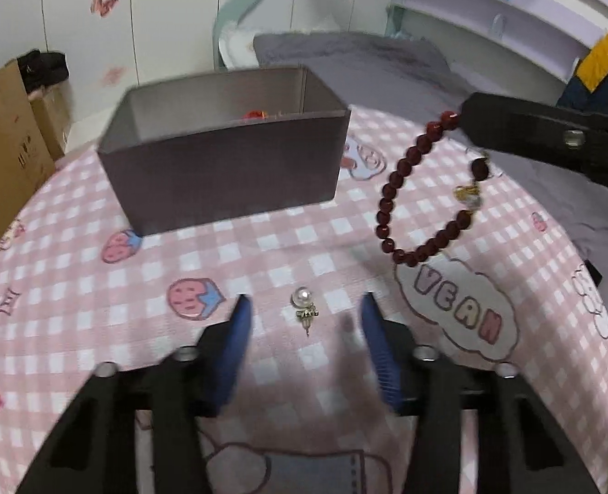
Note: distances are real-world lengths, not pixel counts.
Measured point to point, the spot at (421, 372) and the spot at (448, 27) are 185.3 centimetres apart.
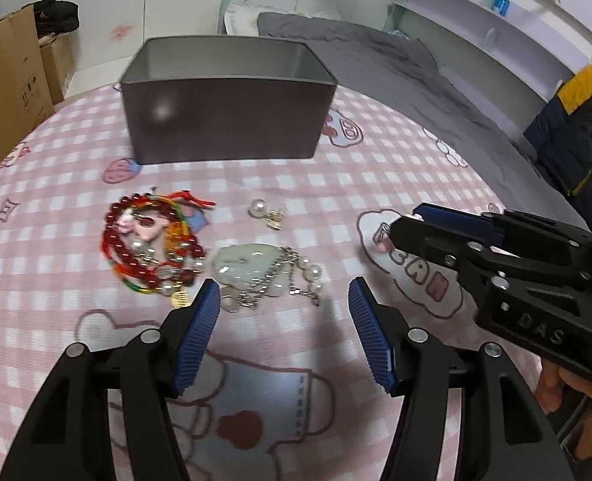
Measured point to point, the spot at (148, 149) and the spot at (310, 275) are 13.8 centimetres apart.
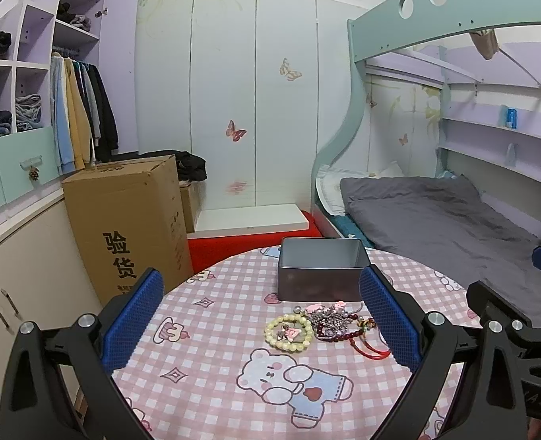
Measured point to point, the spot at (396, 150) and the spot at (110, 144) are 191.0 centimetres apart.
